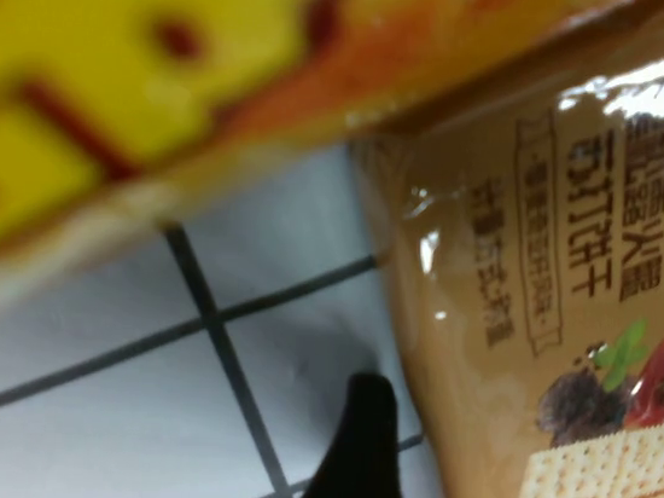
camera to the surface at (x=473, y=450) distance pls 11.3 cm
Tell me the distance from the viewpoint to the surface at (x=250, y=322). 10.5 cm
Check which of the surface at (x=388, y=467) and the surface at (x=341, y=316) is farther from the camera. the surface at (x=341, y=316)
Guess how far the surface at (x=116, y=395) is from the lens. 10.5 cm
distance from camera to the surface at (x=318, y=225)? 10.0 cm
